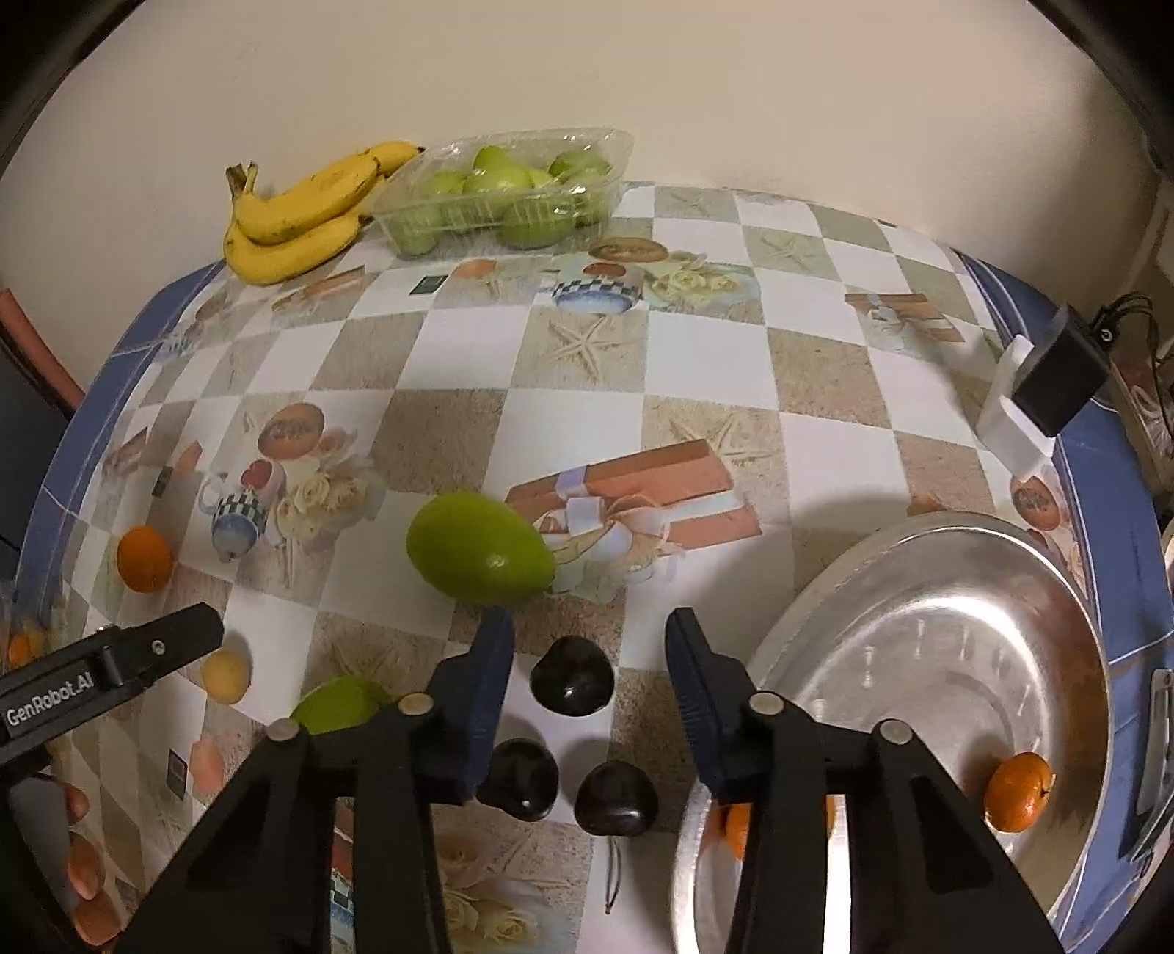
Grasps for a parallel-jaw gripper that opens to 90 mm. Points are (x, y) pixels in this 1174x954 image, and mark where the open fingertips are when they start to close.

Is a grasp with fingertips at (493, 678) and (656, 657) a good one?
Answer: Yes

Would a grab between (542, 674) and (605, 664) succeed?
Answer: No

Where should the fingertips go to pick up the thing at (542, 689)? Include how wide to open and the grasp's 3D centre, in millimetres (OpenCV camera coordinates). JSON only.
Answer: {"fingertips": [[535, 734], [613, 622]], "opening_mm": 49, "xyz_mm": [-4, 61, 149]}

